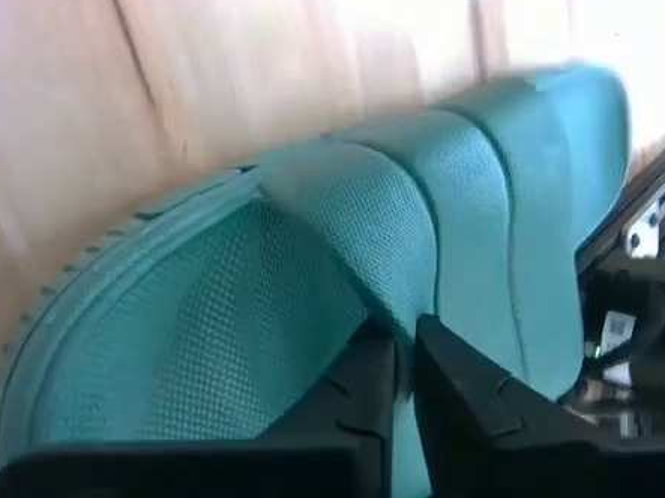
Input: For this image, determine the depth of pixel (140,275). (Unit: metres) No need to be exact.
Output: ~0.09 metres
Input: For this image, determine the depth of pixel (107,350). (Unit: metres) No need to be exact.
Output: ~0.09 metres
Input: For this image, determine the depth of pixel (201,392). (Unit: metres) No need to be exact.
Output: ~0.10 metres
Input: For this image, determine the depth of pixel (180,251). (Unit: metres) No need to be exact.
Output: ~0.09 metres
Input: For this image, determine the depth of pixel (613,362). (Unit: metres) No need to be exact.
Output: ~0.22 metres
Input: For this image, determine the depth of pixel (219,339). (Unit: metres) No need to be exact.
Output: ~0.10 metres
